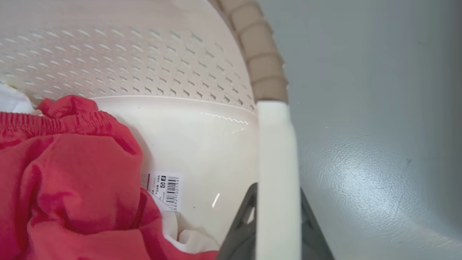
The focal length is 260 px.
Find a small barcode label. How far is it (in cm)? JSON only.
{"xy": [163, 183], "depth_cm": 21.8}
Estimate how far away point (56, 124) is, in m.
0.204
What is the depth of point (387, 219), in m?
0.337
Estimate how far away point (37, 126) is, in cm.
19.7
